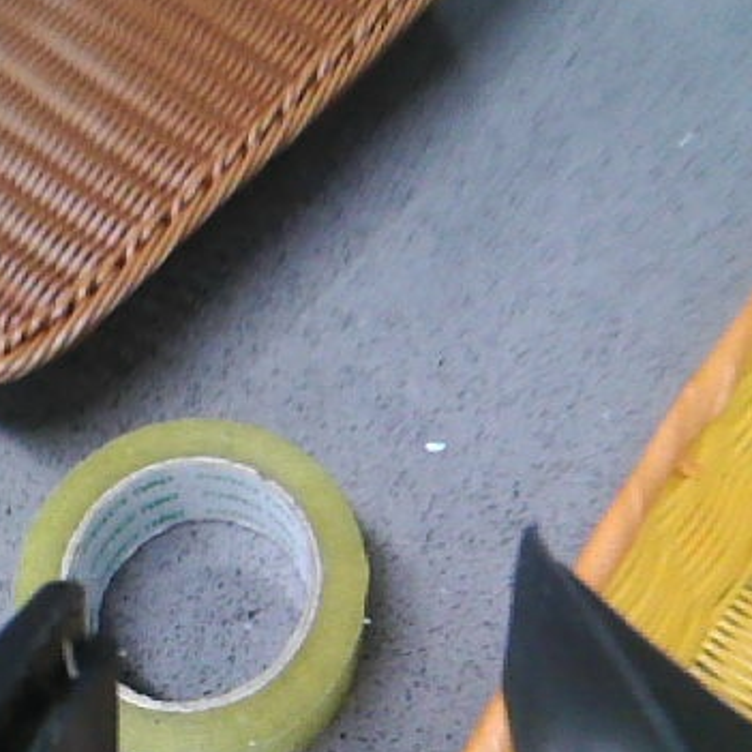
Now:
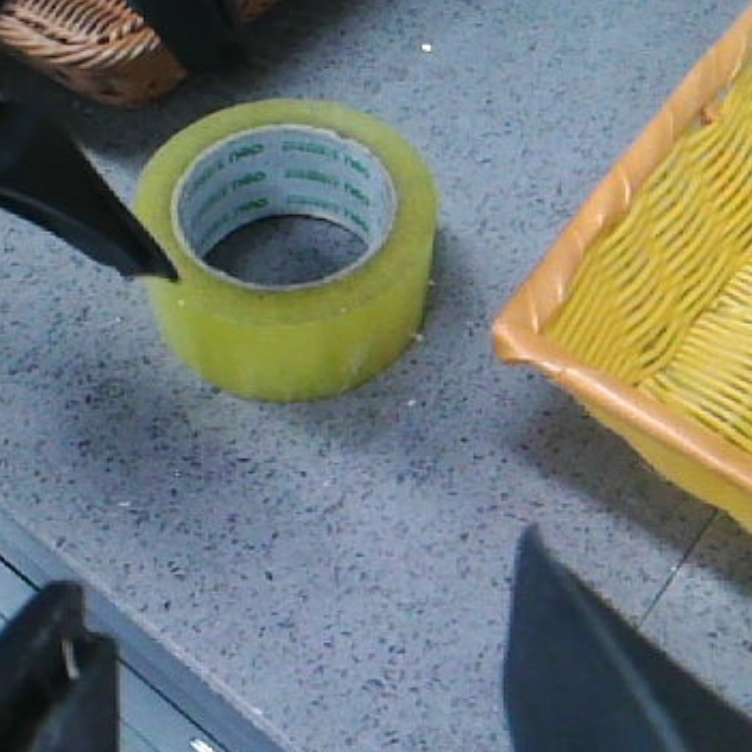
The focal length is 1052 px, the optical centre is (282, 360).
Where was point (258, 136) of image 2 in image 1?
[167, 469]
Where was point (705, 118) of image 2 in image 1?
[680, 475]
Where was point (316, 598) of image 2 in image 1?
out of view
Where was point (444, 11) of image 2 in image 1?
[397, 233]
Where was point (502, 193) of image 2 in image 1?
[451, 493]
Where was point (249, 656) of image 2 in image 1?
out of view
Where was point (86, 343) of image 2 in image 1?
out of view
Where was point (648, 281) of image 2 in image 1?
hidden
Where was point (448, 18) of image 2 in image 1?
[401, 242]
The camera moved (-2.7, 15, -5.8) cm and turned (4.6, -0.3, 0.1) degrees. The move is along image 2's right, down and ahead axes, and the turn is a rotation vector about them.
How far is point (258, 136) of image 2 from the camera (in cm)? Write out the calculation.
Match in image 1: (167, 469)
Lens distortion: small
Without the rotation = (167, 469) rotated by (-4.6, 0.3, -0.1) degrees = (172, 555)
Parallax in y = 555 - 136 = 419 px
Pixels from centre = 555 - 360 = 195 px
Depth = (focal length * move down - pixels from centre * move ahead) / parallax = (1052 * 15 - 195 * (-5.8)) / 419 = (15780 - (-1131)) / 419 = 16911 / 419 = 40.4 cm
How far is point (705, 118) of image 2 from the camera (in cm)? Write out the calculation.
Match in image 1: (680, 475)
Lens distortion: small
Without the rotation = (680, 475) rotated by (-4.6, 0.3, -0.1) degrees = (691, 561)
Parallax in y = 561 - 118 = 443 px
Pixels from centre = 561 - 360 = 201 px
Depth = (focal length * move down - pixels from centre * move ahead) / parallax = (1052 * 15 - 201 * (-5.8)) / 443 = (15780 - (-1165.8)) / 443 = 16945.8 / 443 = 38.3 cm
